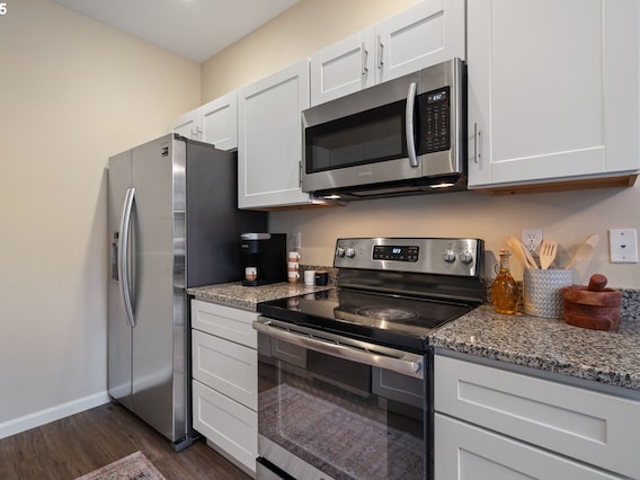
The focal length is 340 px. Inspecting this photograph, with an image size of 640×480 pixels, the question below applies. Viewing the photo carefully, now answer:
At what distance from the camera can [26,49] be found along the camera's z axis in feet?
7.05

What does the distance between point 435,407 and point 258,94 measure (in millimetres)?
1862

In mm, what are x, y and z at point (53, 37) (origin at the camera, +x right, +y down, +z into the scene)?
(-1793, -1361, 2259)

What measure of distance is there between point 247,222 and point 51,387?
5.55 feet

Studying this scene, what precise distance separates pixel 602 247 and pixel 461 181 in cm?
55

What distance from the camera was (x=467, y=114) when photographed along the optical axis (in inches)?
51.3

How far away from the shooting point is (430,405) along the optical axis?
1043 mm

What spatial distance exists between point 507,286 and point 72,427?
2644mm

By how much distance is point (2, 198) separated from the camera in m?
2.06

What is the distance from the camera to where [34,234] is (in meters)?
2.17

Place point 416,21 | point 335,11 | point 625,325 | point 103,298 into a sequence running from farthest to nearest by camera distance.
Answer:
1. point 103,298
2. point 335,11
3. point 416,21
4. point 625,325

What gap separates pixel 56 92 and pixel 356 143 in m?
2.14

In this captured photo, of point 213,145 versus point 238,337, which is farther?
point 213,145

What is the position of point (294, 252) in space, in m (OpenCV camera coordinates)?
(-0.16, 0.08, 2.20)

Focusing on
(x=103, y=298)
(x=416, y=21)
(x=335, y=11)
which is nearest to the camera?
(x=416, y=21)

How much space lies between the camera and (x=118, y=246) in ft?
6.96

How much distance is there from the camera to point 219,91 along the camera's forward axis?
2.93 meters

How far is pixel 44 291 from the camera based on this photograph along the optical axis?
2.21 meters

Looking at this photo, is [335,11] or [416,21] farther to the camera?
[335,11]

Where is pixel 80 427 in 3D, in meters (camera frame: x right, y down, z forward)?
(-1.52, 1.19, 2.14)

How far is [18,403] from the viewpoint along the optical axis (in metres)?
2.10

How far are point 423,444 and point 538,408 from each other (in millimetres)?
349

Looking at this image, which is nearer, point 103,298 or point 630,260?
point 630,260
